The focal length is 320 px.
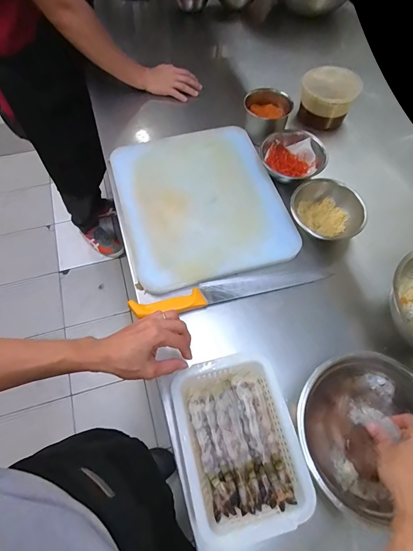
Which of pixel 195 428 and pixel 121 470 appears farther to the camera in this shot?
pixel 121 470

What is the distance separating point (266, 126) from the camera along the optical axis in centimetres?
77.9

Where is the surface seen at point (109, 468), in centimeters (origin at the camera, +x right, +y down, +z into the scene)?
(-16.5, 32.9, 54.3)

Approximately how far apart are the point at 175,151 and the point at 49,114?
0.63 meters

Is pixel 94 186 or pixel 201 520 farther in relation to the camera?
pixel 94 186

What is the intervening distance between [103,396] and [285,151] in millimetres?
1167

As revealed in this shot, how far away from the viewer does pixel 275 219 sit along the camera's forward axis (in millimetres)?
689

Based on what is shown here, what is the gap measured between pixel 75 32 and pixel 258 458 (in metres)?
1.16

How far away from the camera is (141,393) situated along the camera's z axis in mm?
1324

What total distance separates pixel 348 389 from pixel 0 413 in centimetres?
136.3

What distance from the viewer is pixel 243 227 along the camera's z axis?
26.78 inches

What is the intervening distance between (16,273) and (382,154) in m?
1.72

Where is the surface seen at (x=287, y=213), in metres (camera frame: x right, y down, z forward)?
(0.179, -0.137, 0.699)

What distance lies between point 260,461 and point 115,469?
0.26 meters

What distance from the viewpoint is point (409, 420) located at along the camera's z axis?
17.32 inches

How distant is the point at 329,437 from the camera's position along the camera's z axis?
19.81 inches

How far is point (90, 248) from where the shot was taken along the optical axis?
1.68 meters

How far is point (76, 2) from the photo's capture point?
0.82m

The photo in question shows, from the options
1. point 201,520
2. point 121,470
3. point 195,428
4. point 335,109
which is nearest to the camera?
point 201,520

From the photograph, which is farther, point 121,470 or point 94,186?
point 94,186

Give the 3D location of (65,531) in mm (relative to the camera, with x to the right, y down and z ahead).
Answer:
(-140, 254, 315)

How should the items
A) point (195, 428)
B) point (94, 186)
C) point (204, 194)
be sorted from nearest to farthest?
point (195, 428), point (204, 194), point (94, 186)

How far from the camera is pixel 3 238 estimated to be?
5.600ft
